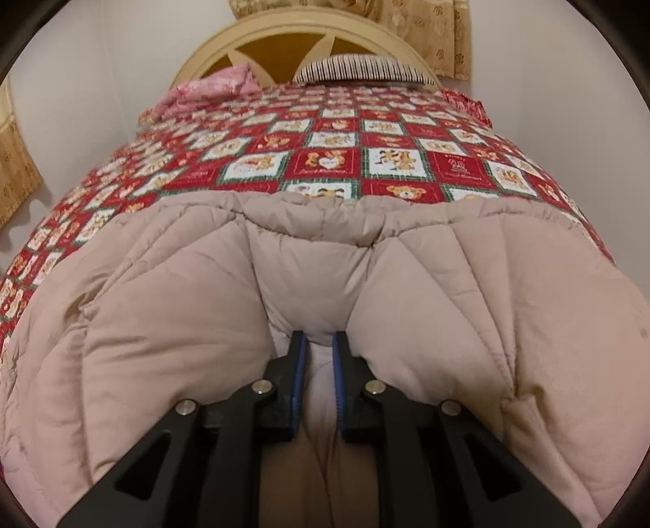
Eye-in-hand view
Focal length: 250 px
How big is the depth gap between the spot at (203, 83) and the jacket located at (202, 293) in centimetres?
The gap is 71.1 centimetres.
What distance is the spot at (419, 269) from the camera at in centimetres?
10.9 centimetres, roughly.
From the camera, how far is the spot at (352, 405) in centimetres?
About 6.8 centimetres.
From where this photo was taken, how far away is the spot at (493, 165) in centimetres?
Roughly 31.6 centimetres.
